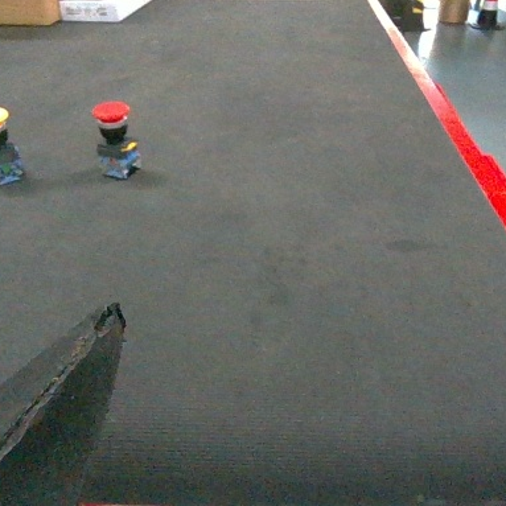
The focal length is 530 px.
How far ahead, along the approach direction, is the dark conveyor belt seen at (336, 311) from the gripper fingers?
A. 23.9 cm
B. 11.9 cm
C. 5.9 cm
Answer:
A
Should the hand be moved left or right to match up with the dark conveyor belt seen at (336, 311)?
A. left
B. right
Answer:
B
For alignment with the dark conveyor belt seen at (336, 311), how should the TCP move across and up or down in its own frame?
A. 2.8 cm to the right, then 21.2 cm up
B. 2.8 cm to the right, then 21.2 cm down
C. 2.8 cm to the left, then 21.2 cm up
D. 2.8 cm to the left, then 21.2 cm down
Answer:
B
